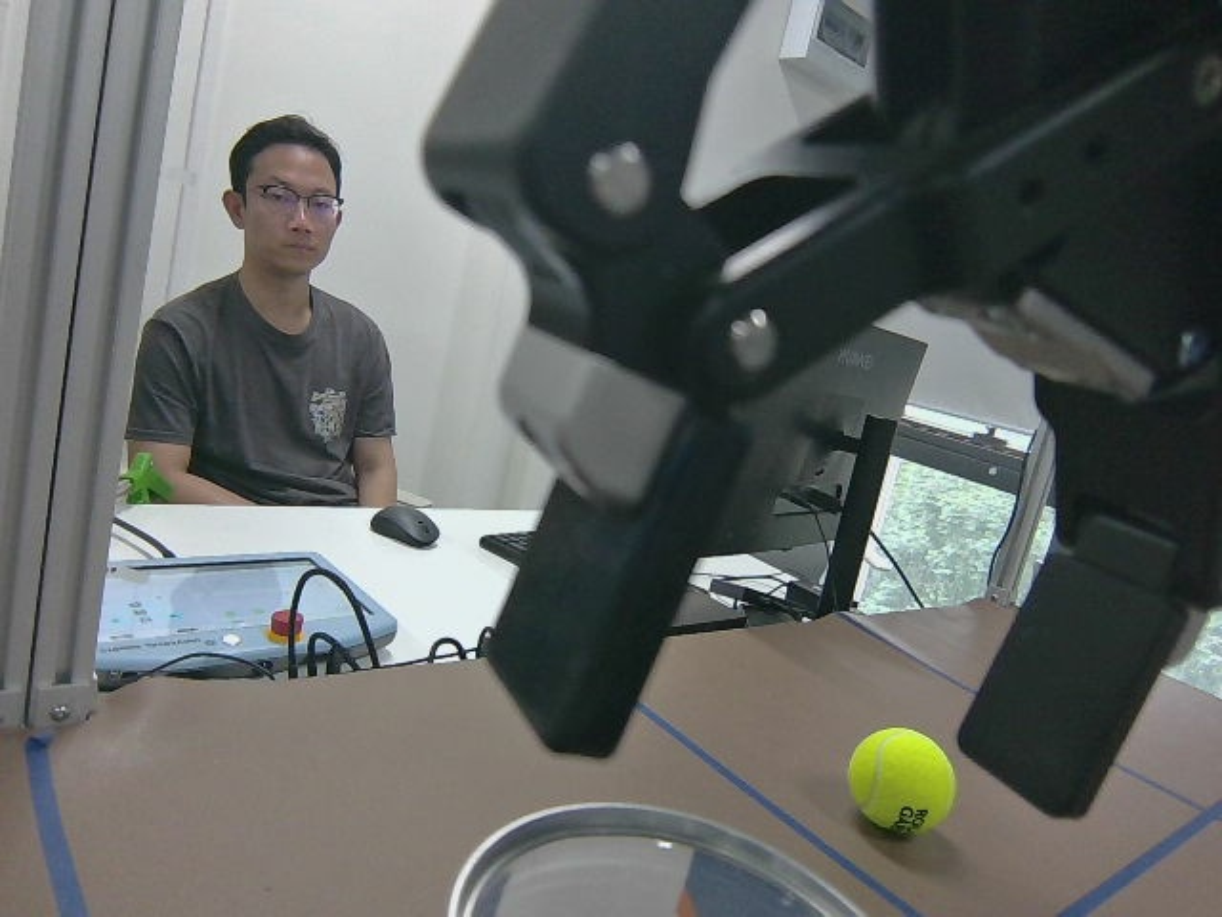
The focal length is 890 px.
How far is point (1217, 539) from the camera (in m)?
0.141
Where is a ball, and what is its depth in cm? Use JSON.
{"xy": [902, 778], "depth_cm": 57.9}
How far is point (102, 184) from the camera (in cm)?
44.8
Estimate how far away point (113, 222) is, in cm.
45.7
